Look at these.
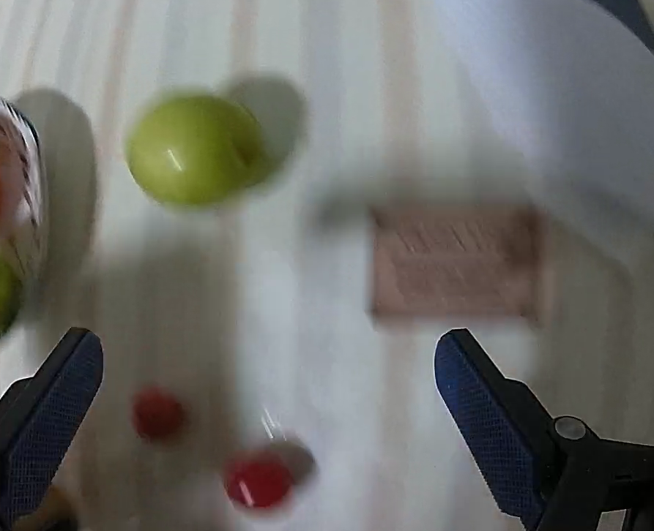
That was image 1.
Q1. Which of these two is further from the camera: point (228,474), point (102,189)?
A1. point (102,189)

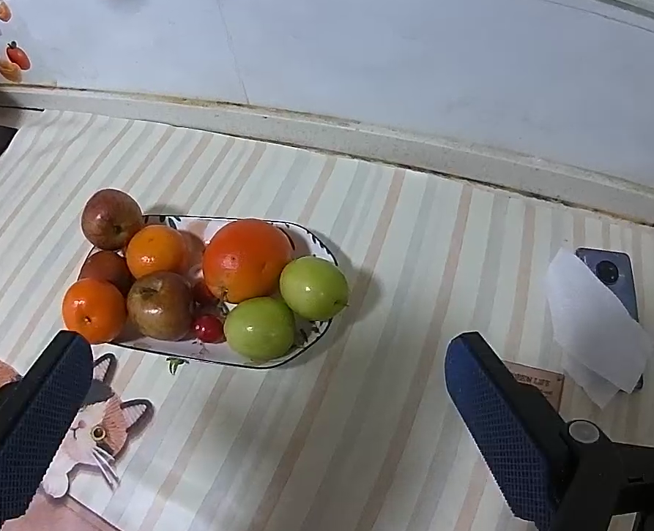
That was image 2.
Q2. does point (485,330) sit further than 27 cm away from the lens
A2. yes

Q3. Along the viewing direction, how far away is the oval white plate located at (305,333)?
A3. 39.8 cm

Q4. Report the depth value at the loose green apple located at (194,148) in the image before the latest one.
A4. 16.0 cm

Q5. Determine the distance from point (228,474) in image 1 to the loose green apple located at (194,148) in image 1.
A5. 13.7 cm

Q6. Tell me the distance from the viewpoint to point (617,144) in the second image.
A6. 39.9 cm

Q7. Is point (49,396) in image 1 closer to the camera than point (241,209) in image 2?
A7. yes

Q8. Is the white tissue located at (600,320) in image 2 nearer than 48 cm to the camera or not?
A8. yes

